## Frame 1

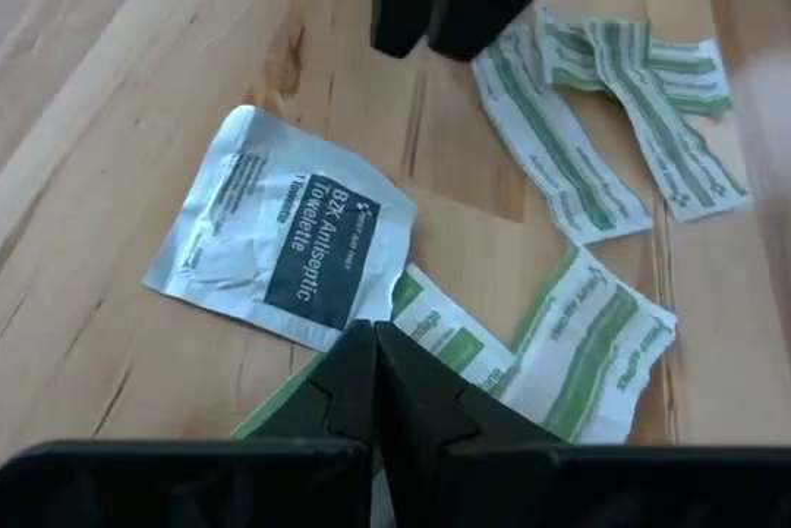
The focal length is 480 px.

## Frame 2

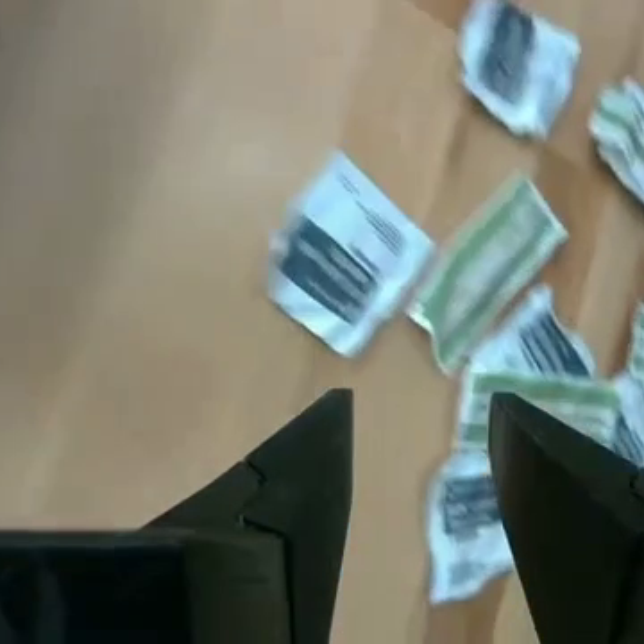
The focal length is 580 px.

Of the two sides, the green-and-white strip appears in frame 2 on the right.
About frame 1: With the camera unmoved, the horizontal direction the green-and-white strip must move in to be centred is left.
